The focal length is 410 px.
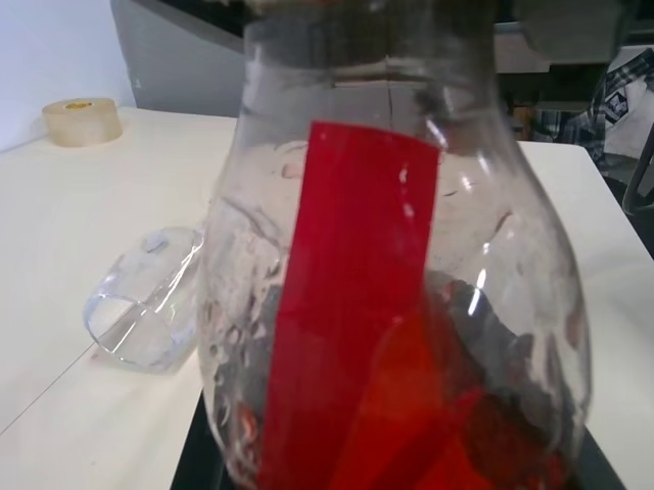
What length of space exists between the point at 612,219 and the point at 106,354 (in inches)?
18.78

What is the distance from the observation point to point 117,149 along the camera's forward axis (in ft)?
2.040

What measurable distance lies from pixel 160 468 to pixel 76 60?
2.433 ft

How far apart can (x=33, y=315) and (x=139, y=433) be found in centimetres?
15.2

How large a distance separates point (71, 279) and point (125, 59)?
62.9 centimetres

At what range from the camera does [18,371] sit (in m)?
0.260

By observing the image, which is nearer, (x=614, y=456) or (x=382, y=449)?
(x=382, y=449)

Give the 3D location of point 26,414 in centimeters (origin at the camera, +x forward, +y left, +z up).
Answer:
(23.3, 17.6, -9.9)

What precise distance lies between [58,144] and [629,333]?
0.763 meters

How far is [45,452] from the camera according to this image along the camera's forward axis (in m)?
0.214

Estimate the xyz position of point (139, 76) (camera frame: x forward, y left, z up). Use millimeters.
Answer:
(805, 378, 345)

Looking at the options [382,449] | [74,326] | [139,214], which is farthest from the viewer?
[139,214]

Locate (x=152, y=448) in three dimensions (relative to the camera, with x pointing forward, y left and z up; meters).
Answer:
(0.216, 0.095, -0.110)

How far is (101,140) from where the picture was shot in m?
0.641

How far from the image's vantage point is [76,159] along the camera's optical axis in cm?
59.1

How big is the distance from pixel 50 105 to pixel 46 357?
1.825ft

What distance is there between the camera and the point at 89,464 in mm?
209

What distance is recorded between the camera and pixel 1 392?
24.5 centimetres

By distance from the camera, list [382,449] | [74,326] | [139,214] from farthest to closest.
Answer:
1. [139,214]
2. [74,326]
3. [382,449]

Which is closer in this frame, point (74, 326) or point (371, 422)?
point (371, 422)

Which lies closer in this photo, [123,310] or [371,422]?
[371,422]

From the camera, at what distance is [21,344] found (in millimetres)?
278

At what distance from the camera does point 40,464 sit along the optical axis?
0.685 feet
